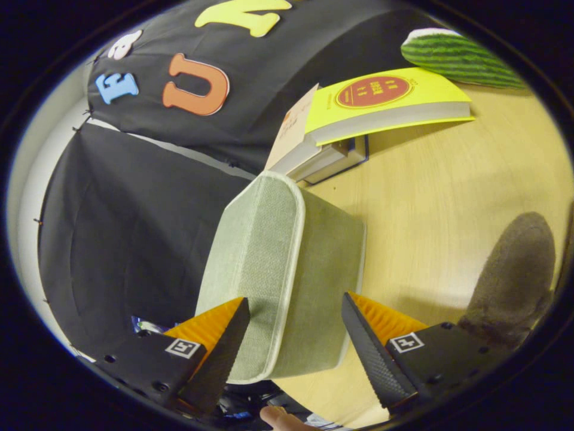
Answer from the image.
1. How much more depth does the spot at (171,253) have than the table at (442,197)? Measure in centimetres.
Approximately 71.6 cm.
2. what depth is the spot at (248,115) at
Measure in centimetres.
Approximately 62.8 cm.
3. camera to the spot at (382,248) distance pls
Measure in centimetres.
Estimated at 19.5 cm.
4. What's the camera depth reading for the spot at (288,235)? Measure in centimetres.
It's about 16.0 cm away.
